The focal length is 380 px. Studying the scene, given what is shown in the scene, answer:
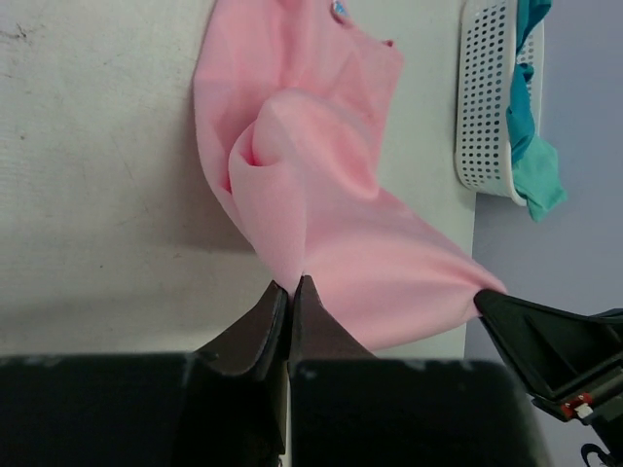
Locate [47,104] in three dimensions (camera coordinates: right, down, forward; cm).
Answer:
(-12.5, -6.3, 18.0)

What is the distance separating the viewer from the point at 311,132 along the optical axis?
271 mm

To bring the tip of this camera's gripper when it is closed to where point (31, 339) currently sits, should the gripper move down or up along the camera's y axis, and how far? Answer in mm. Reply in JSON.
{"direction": "down", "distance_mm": 31}

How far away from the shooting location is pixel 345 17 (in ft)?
1.134

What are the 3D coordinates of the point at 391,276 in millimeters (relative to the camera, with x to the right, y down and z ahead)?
(51, 24, 236)

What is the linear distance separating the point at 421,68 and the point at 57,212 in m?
0.465

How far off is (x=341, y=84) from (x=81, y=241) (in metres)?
0.249

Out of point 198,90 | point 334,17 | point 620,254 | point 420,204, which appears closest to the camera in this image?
point 198,90

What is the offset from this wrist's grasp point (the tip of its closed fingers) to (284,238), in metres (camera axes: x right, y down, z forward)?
(-0.005, -0.017, 0.012)

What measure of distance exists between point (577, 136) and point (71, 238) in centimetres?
79.1

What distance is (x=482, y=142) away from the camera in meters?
0.562

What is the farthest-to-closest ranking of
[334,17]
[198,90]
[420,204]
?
1. [420,204]
2. [334,17]
3. [198,90]

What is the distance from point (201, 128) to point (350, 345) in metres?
0.197

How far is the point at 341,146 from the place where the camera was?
0.291m

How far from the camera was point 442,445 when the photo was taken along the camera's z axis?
2.9cm

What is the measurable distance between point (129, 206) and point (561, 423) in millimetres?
775

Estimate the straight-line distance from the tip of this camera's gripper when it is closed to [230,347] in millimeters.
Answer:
72

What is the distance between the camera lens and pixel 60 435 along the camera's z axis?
0.029m

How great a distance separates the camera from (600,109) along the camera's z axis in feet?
2.156

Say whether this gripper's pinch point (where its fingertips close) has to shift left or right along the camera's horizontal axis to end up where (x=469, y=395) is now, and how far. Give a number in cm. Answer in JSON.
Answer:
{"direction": "right", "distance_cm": 1.8}

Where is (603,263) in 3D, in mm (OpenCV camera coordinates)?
(498, 43, 641)

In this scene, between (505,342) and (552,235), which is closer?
(505,342)

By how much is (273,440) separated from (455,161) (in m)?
0.606

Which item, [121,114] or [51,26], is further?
[121,114]

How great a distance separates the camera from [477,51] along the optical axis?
22.45 inches

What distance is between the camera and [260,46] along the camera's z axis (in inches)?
10.78

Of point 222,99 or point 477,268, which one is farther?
point 477,268
